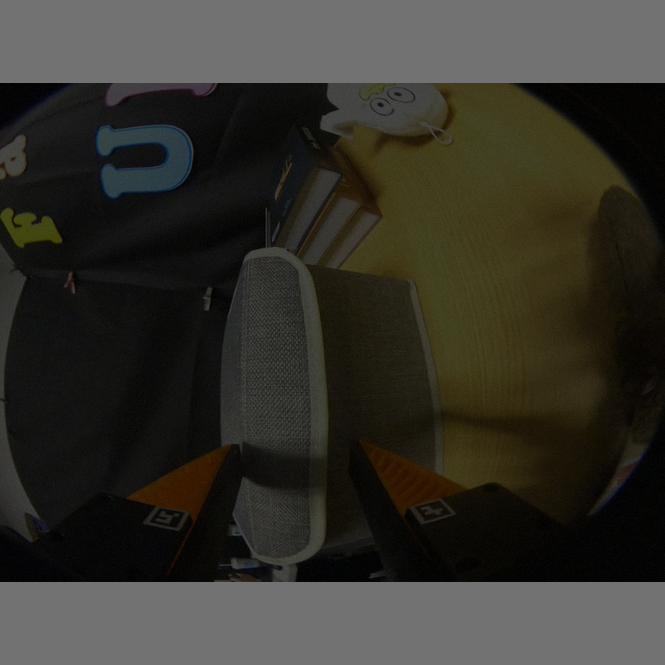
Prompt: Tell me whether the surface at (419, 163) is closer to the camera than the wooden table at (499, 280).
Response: No

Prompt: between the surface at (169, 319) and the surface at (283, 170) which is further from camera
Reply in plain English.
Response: The surface at (169, 319) sits farther back.

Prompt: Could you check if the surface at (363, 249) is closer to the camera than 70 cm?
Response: Yes

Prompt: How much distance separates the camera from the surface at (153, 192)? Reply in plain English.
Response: It's about 58.5 cm away.

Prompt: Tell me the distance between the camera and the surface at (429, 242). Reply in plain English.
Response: That's 26.3 cm.

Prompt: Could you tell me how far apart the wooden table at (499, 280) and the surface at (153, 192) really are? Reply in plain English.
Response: About 91.8 cm, straight-line.

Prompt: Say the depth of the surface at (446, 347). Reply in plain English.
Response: The depth is 24.0 cm.

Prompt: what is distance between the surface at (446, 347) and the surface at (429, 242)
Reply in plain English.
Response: I get 13.0 cm.

